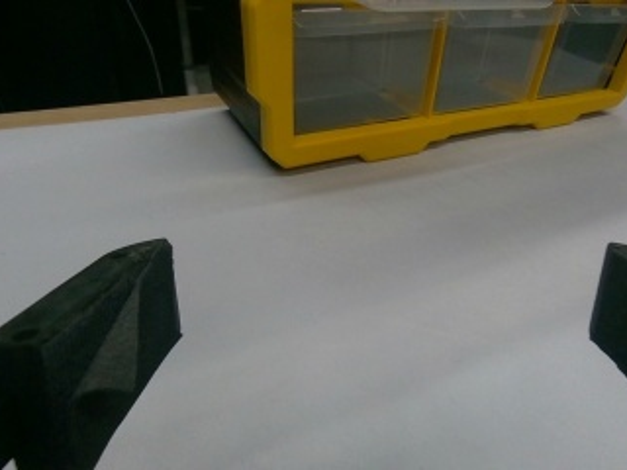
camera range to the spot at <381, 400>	0.160 m
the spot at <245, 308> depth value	0.199 m
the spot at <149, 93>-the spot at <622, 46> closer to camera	The spot at <622, 46>
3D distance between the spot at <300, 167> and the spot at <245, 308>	0.145 m
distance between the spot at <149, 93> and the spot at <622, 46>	1.518 m
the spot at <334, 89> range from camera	0.292 m
